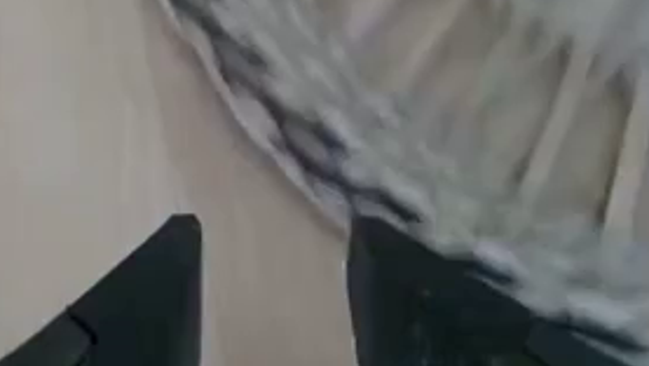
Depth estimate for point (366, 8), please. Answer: 178mm
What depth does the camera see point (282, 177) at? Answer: 172mm
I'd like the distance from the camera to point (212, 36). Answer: 176mm
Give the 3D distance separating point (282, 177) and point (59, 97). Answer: 58mm
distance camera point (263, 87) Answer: 172mm
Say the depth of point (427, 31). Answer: 177mm
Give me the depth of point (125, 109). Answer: 177mm
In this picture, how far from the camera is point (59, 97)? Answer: 177mm
